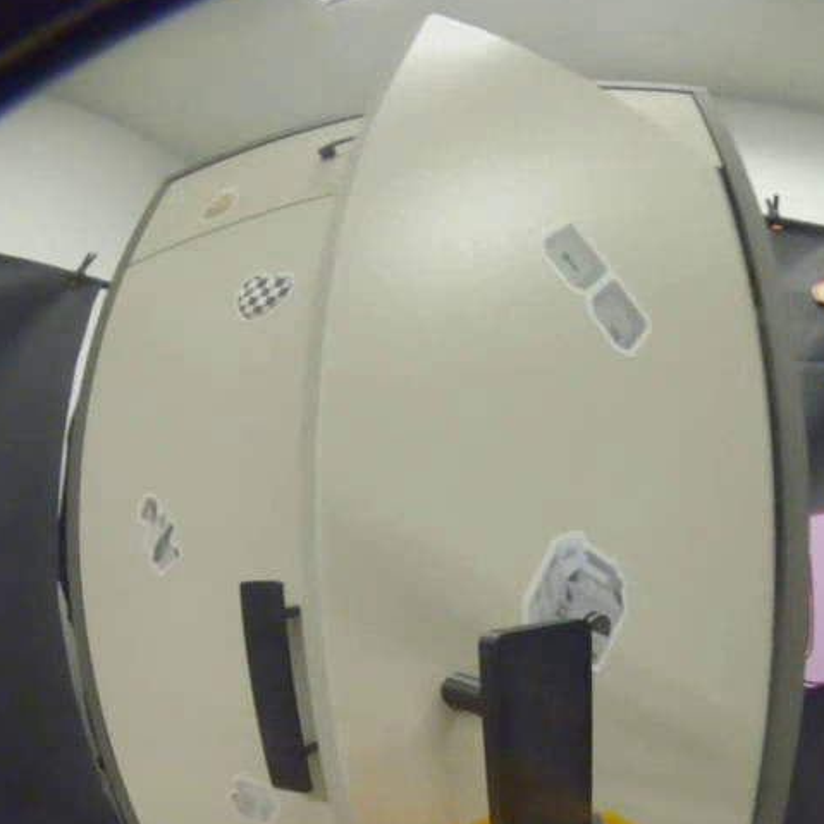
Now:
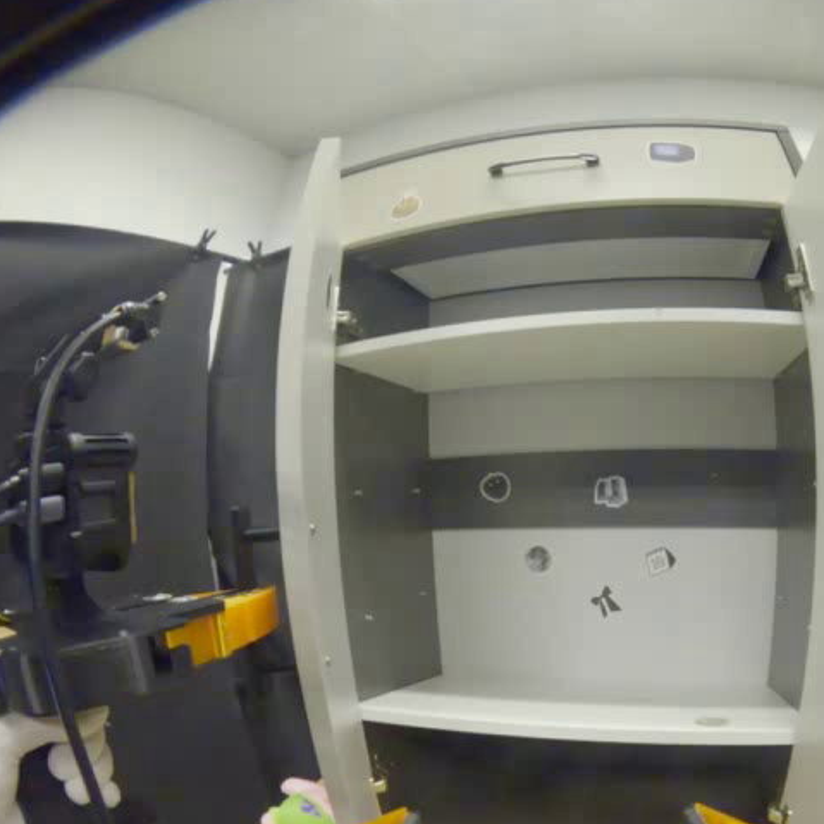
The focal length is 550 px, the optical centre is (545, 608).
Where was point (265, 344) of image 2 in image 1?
hidden
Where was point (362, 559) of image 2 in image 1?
hidden
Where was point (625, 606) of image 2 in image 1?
hidden
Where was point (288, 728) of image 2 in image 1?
hidden
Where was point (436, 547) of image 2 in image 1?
hidden
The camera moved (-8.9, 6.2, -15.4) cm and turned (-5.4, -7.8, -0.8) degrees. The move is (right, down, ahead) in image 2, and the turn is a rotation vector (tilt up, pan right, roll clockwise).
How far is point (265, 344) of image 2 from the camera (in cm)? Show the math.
In image 1: hidden, so can't triangulate
Depth ~ 97.3 cm
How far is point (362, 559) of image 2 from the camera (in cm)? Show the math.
In image 1: hidden, so can't triangulate
Depth ~ 61.2 cm
